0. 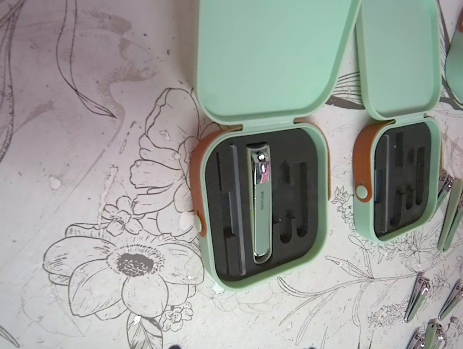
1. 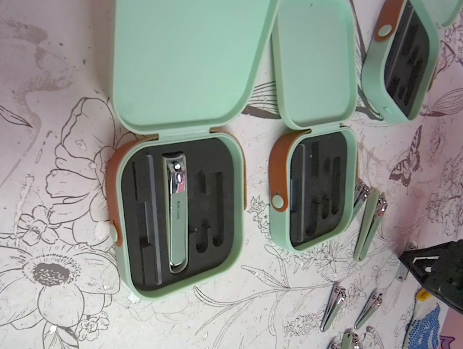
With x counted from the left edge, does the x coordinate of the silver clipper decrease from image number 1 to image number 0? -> No.
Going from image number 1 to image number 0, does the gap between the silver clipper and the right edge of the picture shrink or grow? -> Shrink.
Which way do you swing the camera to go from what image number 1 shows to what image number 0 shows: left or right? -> Left.
